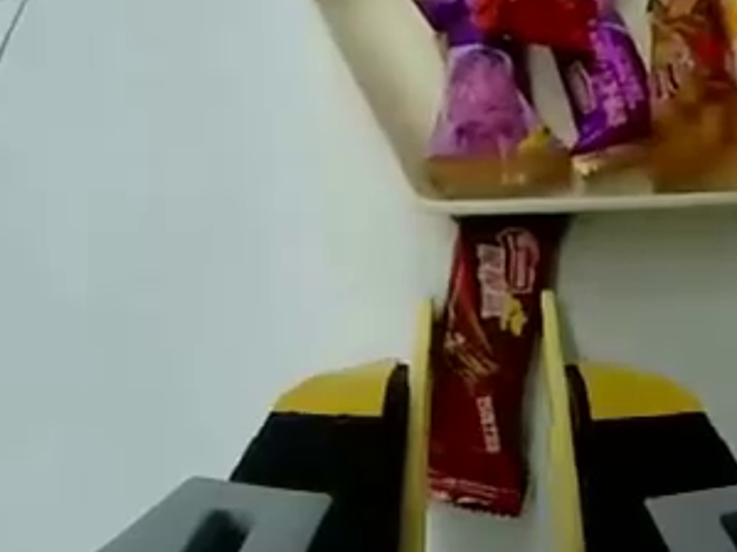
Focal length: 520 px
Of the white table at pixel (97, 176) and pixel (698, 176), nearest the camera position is pixel (698, 176).
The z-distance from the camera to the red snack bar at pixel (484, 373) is 0.136 metres.
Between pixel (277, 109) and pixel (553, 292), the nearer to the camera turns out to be pixel (553, 292).
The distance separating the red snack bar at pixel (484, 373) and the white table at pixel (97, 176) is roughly 0.172 metres.
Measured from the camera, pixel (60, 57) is 0.230 metres away.
